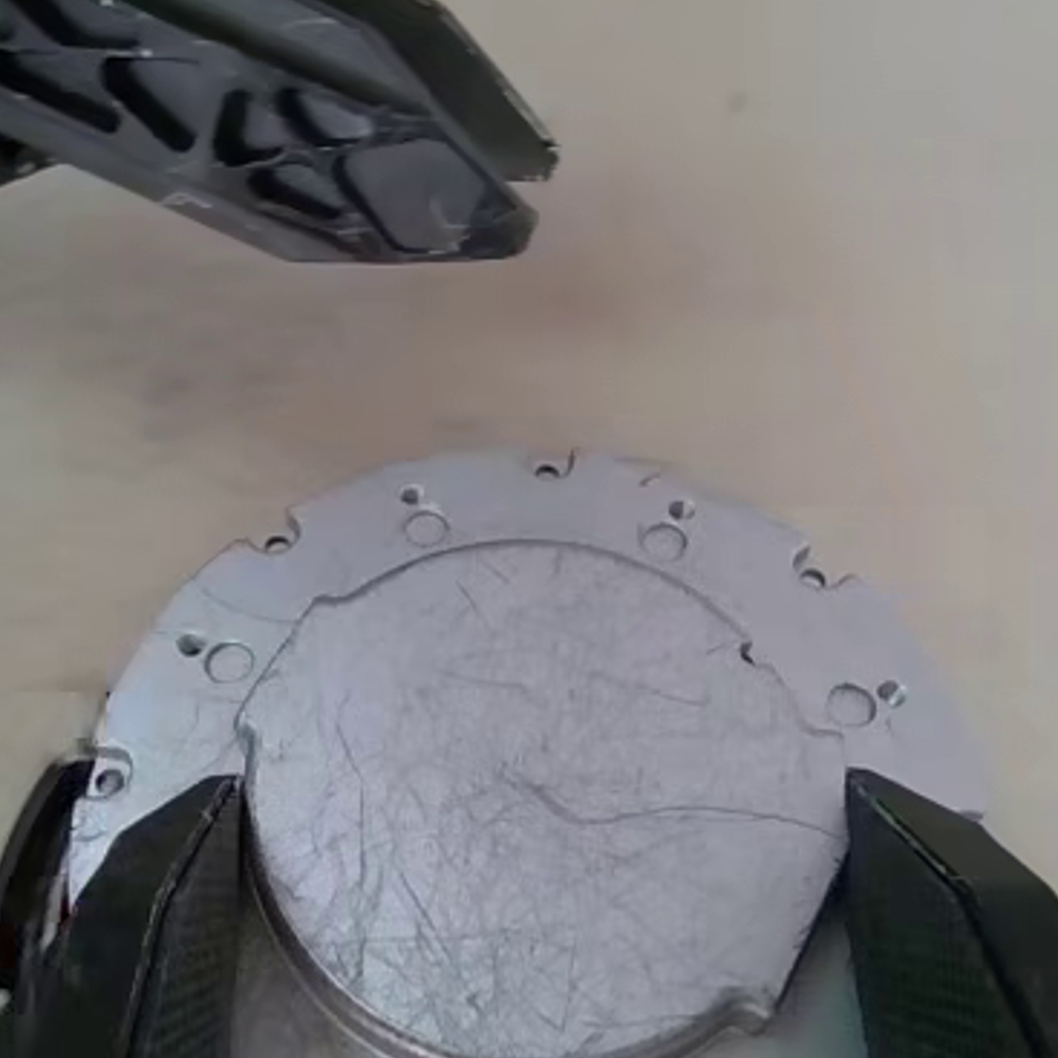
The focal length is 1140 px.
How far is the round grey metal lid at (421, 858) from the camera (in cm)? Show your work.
Real size ≈ 6.9 cm
Edges: (96, 773), (849, 970)
Size in the image = sqrt((849 - 96)^2 + (970 - 773)^2) = 778 px
Depth = focal length * real size / size in the image = 1140 * 6.9 / 778 = 10.1 cm
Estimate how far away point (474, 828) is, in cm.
10.0
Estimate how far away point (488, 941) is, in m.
0.095
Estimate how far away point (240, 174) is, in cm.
12.5
